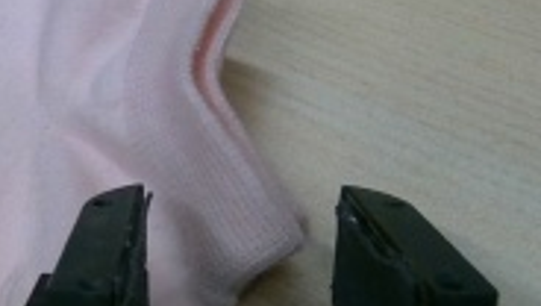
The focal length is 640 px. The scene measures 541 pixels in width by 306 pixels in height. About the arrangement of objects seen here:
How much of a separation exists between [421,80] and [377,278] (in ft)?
0.20

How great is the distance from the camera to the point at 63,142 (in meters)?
0.11

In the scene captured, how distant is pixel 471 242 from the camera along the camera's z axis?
115mm

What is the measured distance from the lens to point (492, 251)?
11.5cm

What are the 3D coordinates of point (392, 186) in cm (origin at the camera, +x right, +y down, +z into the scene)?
(2.2, 0.6, 12.1)

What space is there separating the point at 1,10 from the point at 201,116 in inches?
2.48

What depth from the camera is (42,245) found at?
0.332 feet

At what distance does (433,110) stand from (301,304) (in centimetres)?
4.5

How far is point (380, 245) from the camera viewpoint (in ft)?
0.27

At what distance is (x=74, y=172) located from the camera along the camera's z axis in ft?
0.35

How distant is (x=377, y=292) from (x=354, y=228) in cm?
1.1

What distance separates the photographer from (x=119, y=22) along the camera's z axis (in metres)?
0.12

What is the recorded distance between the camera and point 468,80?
0.13 metres

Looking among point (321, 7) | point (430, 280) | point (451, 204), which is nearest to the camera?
point (430, 280)

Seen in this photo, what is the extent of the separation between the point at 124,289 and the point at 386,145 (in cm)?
6.8

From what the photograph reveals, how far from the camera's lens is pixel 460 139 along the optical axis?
4.89 inches

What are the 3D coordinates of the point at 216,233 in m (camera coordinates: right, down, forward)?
(-0.008, 0.012, 0.096)

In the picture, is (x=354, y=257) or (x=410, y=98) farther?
(x=410, y=98)

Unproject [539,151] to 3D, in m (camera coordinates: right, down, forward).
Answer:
(0.048, 0.000, 0.122)

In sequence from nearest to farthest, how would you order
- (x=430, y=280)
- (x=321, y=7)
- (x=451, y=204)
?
(x=430, y=280) < (x=451, y=204) < (x=321, y=7)

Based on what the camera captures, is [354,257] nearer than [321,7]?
Yes

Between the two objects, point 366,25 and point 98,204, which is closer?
point 98,204
